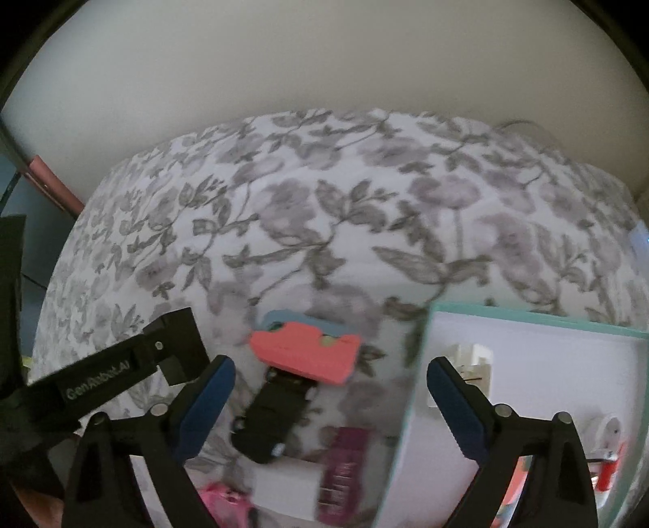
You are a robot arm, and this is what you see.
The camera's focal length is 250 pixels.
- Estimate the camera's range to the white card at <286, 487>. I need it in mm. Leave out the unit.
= 118
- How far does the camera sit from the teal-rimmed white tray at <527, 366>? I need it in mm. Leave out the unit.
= 135
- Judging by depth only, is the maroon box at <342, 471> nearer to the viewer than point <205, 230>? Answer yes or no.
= yes
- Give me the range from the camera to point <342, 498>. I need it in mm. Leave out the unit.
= 123
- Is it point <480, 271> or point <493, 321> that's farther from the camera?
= point <480, 271>
